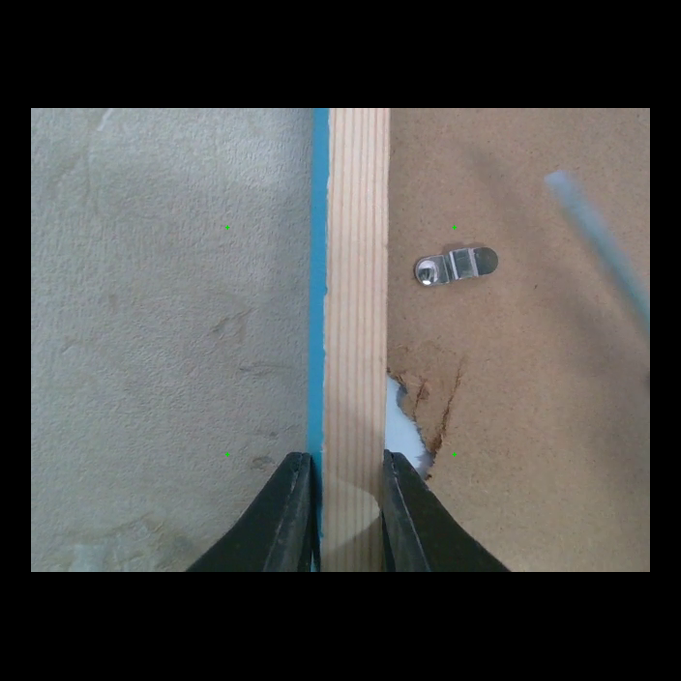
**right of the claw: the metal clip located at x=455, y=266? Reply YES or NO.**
YES

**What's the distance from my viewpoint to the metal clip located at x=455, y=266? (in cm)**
9.9 centimeters

